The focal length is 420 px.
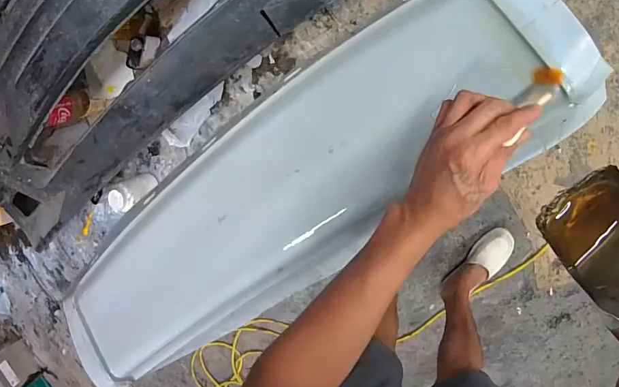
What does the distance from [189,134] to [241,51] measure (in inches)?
19.70

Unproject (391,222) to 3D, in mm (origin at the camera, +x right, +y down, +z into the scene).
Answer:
(78, 28, 395)

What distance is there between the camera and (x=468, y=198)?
1.146 ft

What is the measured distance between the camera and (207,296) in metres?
0.619

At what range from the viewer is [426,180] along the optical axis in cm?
37.1

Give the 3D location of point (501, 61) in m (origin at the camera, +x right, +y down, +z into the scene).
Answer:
(0.210, -0.148, 0.413)

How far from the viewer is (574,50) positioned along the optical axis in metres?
0.368

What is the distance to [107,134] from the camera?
0.869 m

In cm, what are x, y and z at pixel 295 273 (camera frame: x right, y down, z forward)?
(-2.2, 11.8, 61.6)

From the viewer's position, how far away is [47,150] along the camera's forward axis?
120.4 centimetres

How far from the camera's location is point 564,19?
0.366m

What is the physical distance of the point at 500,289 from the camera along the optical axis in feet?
3.816

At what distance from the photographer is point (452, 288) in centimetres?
106.9

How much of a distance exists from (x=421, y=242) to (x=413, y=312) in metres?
0.966
